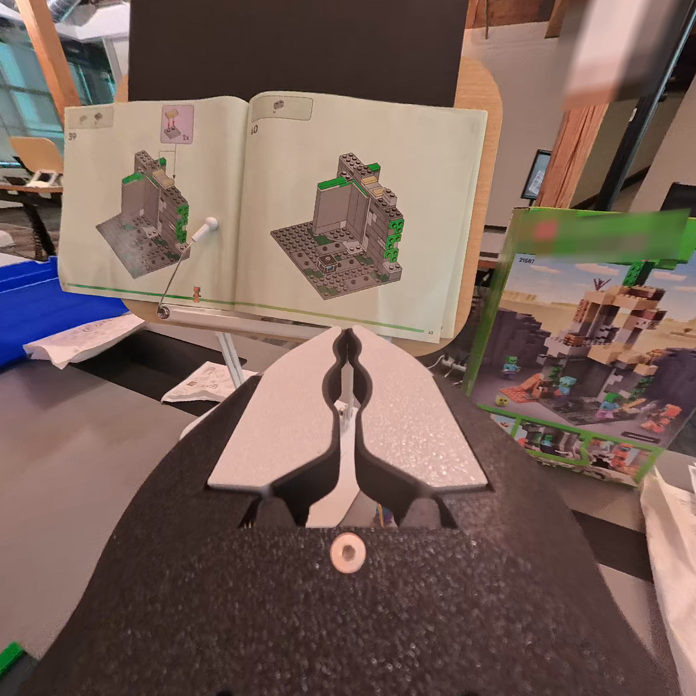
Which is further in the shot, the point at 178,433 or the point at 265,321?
the point at 178,433

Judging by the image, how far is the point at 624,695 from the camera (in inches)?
1.44

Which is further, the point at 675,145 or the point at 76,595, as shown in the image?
the point at 675,145

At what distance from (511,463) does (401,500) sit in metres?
0.027

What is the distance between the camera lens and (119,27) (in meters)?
3.787

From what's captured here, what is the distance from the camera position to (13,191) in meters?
2.538

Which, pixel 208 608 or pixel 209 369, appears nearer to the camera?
pixel 208 608

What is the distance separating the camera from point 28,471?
1.023 ft

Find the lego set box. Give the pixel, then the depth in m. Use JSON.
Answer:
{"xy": [587, 339], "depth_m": 0.278}

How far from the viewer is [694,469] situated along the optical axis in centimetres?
31.9

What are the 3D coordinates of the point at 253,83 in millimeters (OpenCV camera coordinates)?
(-78, -219, 241)

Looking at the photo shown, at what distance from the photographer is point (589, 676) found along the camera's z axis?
0.038 meters

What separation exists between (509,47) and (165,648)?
282.28 inches

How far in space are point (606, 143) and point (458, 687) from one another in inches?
231.02

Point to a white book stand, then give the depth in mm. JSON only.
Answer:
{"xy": [211, 312], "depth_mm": 259}

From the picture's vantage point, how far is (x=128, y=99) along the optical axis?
26.4 cm

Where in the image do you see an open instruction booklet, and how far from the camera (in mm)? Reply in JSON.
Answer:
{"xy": [263, 211], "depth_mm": 235}

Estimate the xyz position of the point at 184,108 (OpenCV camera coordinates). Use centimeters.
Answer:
(-14.1, -20.6, 25.2)

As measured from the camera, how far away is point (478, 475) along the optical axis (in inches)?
2.59

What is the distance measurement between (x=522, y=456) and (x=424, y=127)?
24.7 cm
